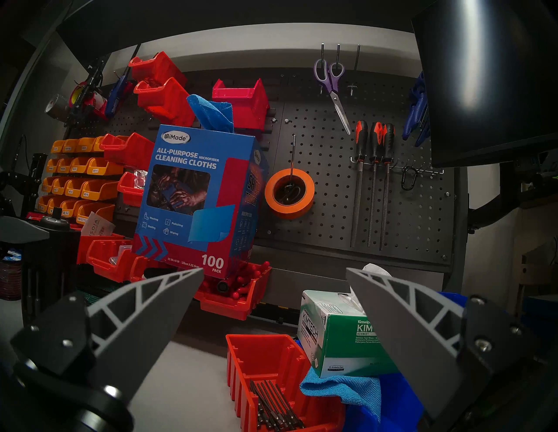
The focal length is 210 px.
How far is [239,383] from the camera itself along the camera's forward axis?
212 millimetres

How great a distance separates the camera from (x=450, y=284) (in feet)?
1.457

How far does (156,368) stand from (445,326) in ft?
1.246

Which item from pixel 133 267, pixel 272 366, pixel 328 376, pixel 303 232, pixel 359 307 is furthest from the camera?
pixel 303 232

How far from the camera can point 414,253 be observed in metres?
0.460

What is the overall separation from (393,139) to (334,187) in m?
0.183

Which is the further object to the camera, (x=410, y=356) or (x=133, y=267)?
(x=133, y=267)

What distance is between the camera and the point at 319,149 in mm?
535

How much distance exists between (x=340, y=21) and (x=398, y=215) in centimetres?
61.4

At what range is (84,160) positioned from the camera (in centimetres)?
61.9

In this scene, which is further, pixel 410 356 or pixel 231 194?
pixel 231 194

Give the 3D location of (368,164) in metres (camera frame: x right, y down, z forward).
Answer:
(0.222, -0.119, 0.494)

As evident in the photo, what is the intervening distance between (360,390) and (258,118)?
545 millimetres

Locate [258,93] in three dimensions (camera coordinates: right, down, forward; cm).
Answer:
(-3.9, -27.7, 46.7)

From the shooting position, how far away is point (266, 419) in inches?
8.65

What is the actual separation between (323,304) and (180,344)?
289mm

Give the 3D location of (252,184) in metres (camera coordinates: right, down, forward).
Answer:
(-0.042, -0.054, 0.385)

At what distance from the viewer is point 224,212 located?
1.103ft

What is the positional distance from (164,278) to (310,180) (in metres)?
0.434

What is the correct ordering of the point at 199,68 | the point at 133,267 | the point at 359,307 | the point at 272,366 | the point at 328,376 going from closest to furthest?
1. the point at 328,376
2. the point at 359,307
3. the point at 272,366
4. the point at 133,267
5. the point at 199,68

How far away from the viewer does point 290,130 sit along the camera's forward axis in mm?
556

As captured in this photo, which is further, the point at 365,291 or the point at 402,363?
the point at 365,291

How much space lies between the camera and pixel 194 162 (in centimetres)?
34.5
